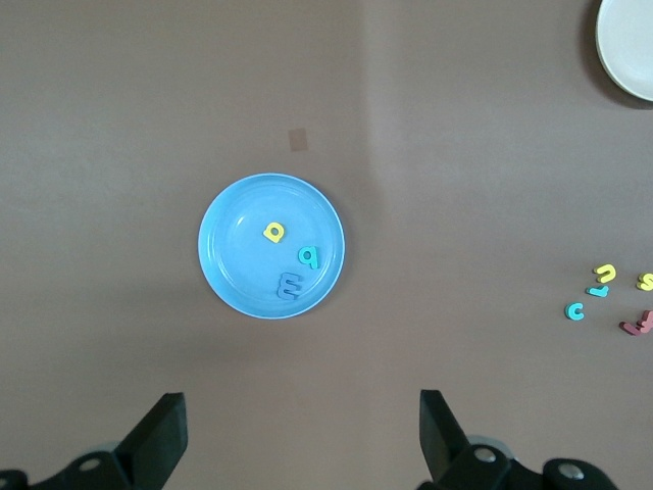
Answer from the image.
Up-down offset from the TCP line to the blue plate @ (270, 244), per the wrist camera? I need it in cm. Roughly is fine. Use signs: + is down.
-3

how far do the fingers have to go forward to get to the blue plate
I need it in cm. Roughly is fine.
39

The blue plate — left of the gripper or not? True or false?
true

